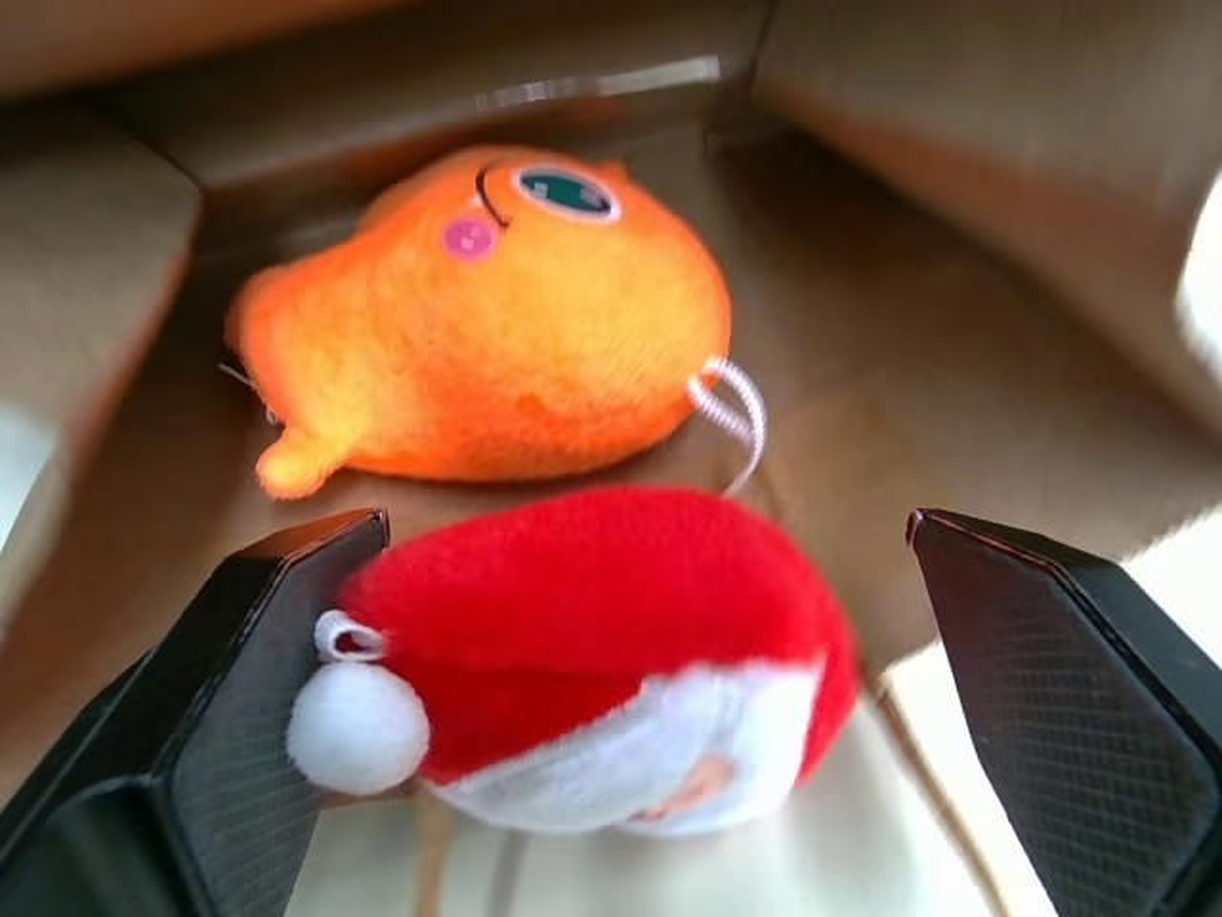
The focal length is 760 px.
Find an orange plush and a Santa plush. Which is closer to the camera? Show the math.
Orange plush: pixel (516, 316), depth ≈ 13.4 cm
Santa plush: pixel (613, 658), depth ≈ 8.5 cm
Depths: 8.5 < 13.4
Closer to the camera: Santa plush
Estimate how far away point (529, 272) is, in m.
0.137
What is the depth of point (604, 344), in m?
0.136
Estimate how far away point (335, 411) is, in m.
0.141
